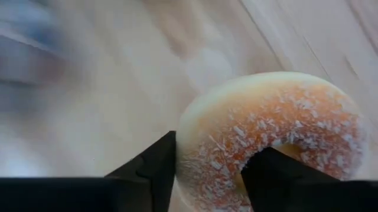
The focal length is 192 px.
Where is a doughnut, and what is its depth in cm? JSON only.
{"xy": [272, 132], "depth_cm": 7.7}
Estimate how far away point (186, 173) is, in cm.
8.7
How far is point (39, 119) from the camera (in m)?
0.179
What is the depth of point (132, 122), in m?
0.177
